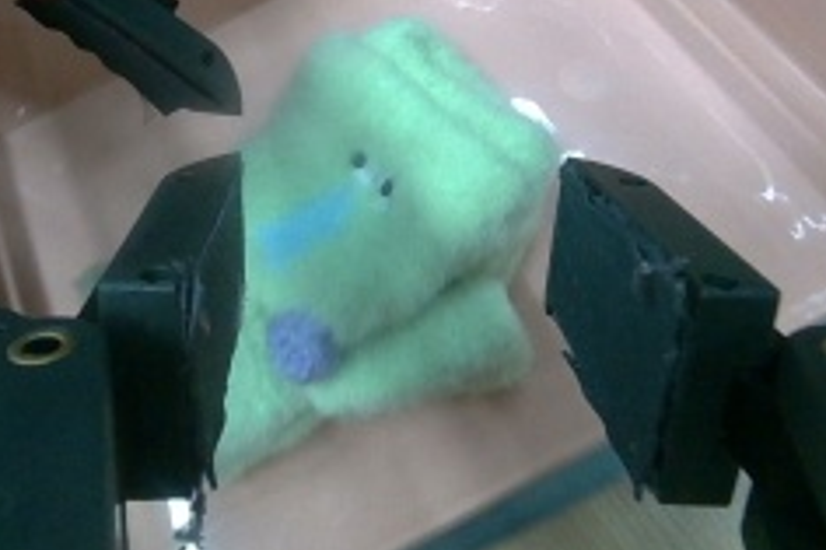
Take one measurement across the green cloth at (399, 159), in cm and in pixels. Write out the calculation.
True size: about 9.5 cm
Endpoints: (379, 410), (411, 19)
Size in the image = sqrt((411 - 379)^2 + (410 - 19)^2) = 392 px
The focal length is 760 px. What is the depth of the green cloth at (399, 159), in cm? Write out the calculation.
Distance from the camera = focal length * true size / size in the image = 760 * 9.5 / 392 = 18.4 cm
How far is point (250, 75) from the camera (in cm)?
25.2
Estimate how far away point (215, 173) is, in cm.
10.0
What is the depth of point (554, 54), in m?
0.235
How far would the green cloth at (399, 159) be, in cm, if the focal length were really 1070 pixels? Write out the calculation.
Distance from the camera = focal length * true size / size in the image = 1070 * 9.5 / 392 = 25.9 cm
